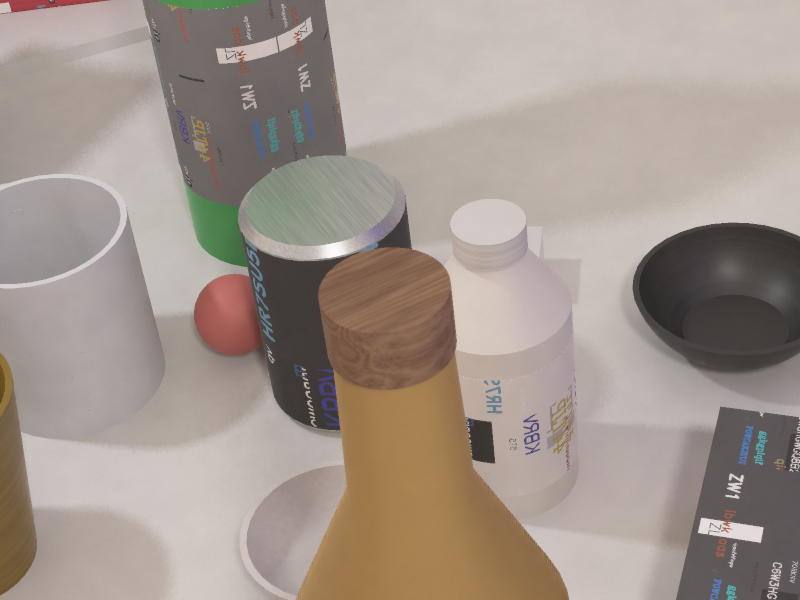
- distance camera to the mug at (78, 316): 74.6 centimeters
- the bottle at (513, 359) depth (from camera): 66.1 centimeters
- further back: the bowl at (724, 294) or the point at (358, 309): the bowl at (724, 294)
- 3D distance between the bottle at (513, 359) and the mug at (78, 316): 20.8 centimeters
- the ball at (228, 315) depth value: 79.5 centimeters
